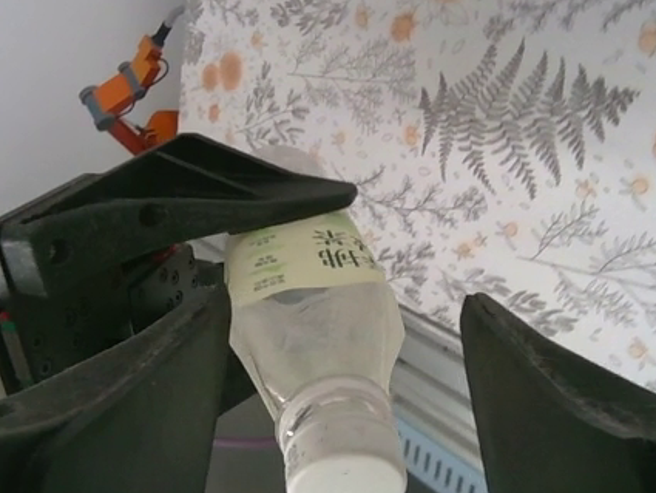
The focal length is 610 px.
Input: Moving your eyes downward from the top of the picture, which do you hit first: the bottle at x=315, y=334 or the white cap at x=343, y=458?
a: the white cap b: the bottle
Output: b
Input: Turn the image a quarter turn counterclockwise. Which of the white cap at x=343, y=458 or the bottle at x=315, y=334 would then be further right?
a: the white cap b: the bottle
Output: a
